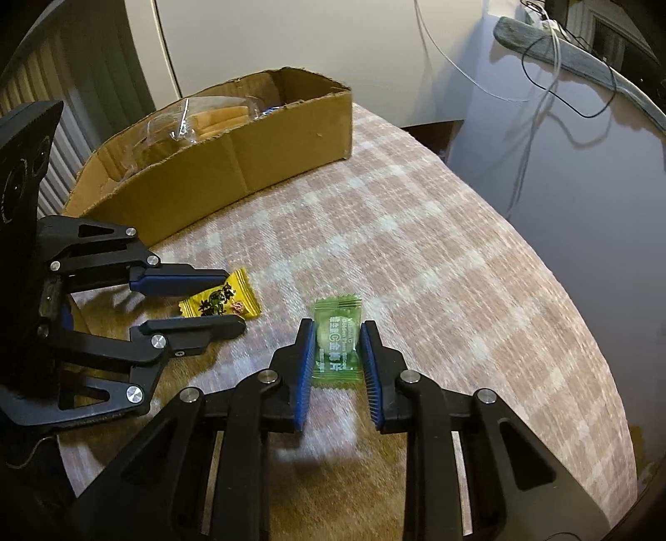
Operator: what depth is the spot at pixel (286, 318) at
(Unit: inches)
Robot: I'd say 5 inches.
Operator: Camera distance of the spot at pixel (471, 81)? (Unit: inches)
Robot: It's about 17 inches away.
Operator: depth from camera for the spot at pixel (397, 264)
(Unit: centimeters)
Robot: Depth: 15 centimeters.
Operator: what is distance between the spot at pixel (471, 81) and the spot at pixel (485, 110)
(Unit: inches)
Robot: Around 3 inches.
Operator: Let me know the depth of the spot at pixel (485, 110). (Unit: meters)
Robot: It's 0.46 meters away.
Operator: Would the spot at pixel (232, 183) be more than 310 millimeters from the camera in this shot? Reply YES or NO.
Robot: NO.
